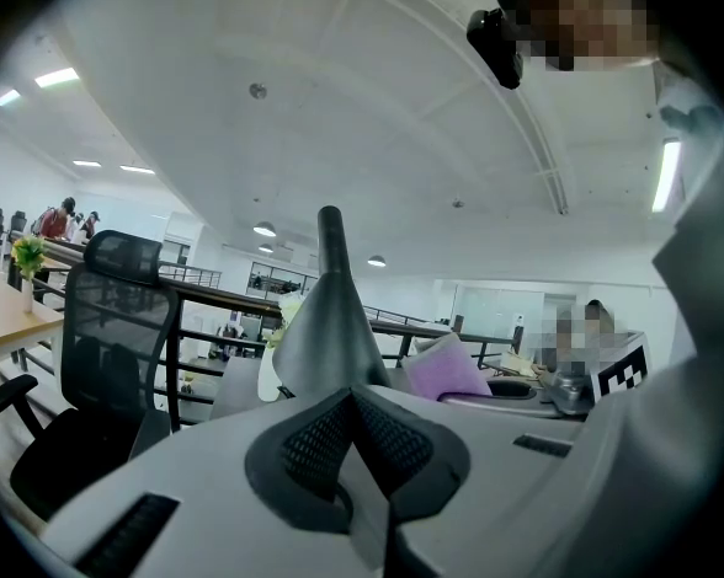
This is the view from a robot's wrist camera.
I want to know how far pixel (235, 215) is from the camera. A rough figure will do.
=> I'd say 457 cm.
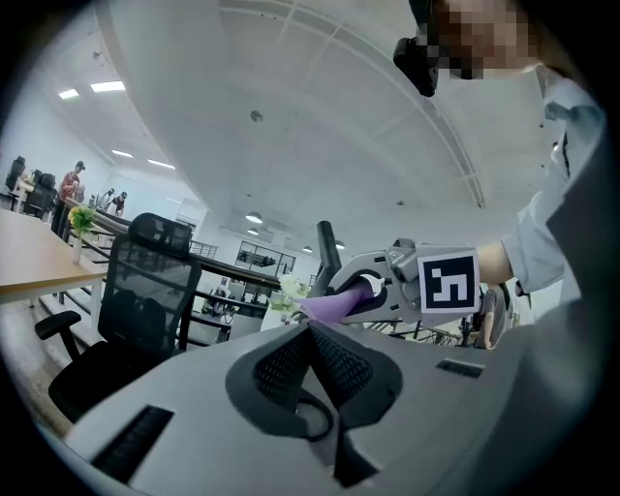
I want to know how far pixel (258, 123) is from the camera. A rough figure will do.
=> I'd say 215 cm.
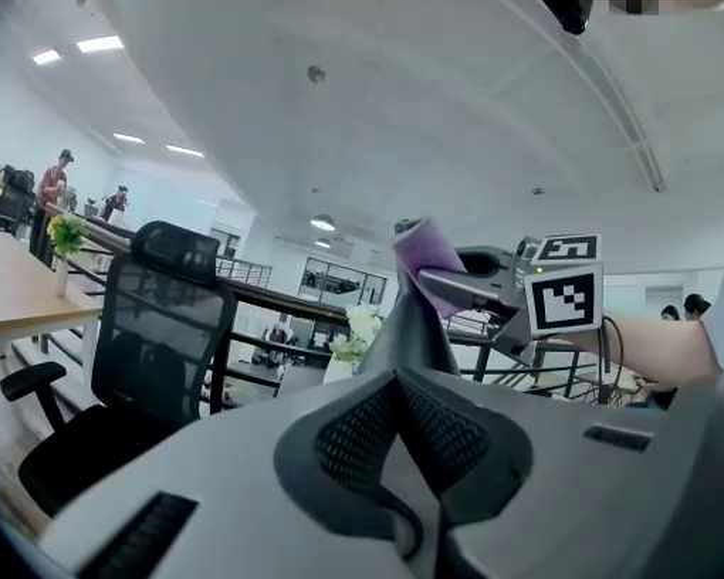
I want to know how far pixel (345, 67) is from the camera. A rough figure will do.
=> I'd say 171 cm.
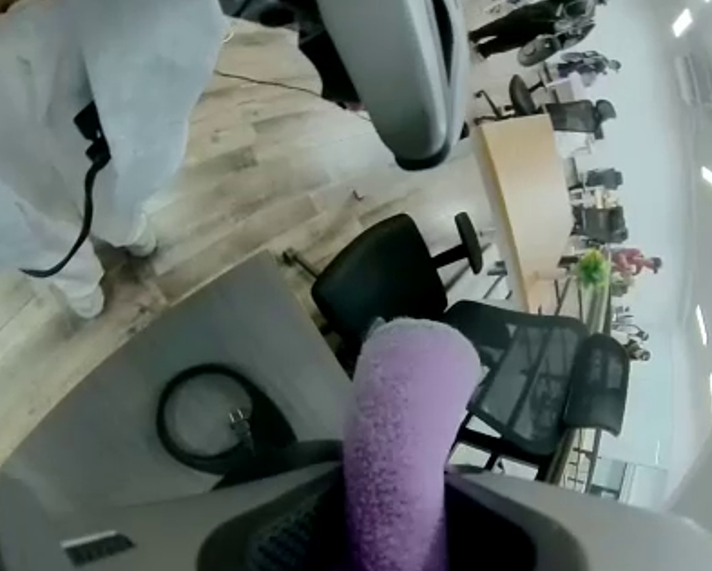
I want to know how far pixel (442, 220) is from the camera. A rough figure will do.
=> I'd say 193 cm.
